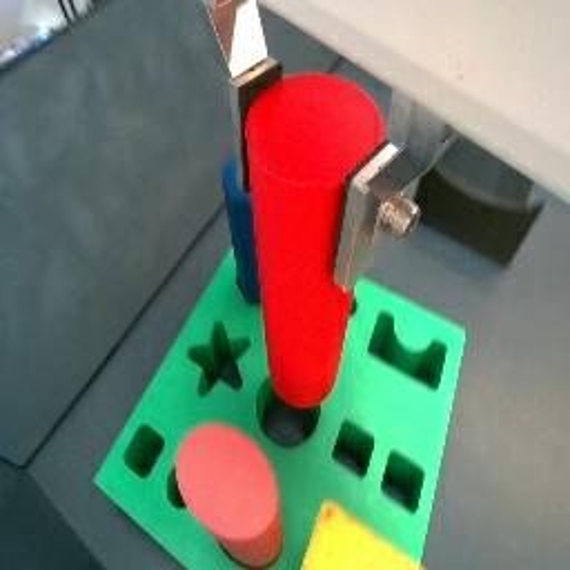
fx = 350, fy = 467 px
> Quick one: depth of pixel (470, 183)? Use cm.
approx. 45.2 cm
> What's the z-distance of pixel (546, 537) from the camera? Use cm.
approx. 28.0 cm
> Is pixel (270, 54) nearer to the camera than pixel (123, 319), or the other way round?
pixel (123, 319)
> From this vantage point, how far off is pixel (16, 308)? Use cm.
approx. 31.7 cm
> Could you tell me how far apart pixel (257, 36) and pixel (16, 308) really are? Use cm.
approx. 31.0 cm
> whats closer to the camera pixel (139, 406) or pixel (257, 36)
pixel (257, 36)
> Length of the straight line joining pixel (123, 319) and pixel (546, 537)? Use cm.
approx. 41.5 cm
